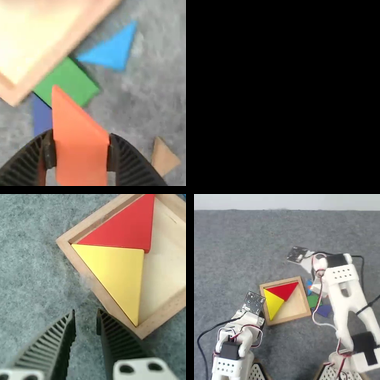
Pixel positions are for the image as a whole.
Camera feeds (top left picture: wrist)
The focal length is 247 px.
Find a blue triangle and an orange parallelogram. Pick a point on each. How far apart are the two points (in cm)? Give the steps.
Blue triangle: pixel (114, 51), depth ≈ 18.1 cm
Orange parallelogram: pixel (78, 156), depth ≈ 12.6 cm
Gap across the image ≈ 6.8 cm
Depth gap = 18.1 − 12.6 = 5.5 cm
Distance = √(gap across the image² + depth gap²) = √(6.8² + 5.5²) = 8.7 cm
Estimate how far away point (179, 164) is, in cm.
23.3
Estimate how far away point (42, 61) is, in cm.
17.9
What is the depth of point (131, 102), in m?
0.20
